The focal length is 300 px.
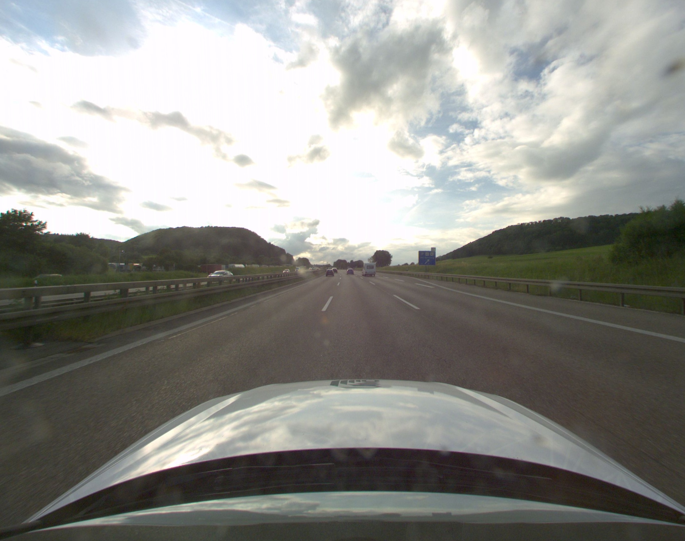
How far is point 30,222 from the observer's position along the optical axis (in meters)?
44.0

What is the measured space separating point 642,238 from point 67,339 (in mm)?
24168

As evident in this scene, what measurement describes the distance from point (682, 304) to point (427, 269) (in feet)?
179

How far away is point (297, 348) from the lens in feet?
19.4

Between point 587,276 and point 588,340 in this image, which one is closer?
point 588,340

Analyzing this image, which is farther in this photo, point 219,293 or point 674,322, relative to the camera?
point 219,293

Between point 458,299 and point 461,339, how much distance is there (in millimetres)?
8020

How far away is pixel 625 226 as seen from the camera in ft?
55.5

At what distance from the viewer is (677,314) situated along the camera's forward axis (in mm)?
8511

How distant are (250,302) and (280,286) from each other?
468 inches

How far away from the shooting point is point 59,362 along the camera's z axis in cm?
541

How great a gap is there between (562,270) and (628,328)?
56.1ft

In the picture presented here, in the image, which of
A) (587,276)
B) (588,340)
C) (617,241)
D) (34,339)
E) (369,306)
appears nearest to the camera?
(588,340)

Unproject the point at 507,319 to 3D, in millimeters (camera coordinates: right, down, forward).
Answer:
(4614, 1351, 8252)

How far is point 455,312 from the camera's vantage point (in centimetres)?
985

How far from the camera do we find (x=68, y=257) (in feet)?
158

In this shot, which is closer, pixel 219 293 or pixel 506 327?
pixel 506 327

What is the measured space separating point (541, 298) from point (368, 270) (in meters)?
41.1

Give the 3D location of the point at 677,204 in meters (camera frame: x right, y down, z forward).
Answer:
(17.36, -3.36, 15.02)

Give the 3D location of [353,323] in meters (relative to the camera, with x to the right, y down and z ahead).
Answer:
(0.33, 1.45, 8.46)

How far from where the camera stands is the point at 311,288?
2430cm

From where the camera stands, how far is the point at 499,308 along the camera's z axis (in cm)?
1080

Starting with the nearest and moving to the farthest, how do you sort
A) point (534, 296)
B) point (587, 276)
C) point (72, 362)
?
1. point (72, 362)
2. point (534, 296)
3. point (587, 276)
